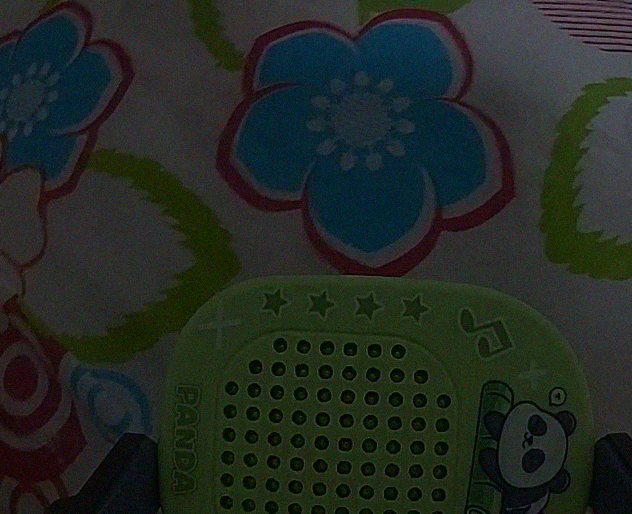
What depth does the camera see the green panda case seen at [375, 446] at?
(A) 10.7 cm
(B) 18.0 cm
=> A
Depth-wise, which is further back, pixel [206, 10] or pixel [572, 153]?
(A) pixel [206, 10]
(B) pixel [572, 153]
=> A
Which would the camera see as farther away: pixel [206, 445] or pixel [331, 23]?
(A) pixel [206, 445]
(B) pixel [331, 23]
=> B
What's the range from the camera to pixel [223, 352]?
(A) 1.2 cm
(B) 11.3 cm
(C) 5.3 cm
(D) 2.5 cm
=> B
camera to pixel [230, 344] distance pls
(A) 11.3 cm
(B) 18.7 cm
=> A
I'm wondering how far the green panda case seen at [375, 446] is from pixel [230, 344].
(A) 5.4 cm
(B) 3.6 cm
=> B
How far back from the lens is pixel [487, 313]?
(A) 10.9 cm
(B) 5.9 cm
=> A
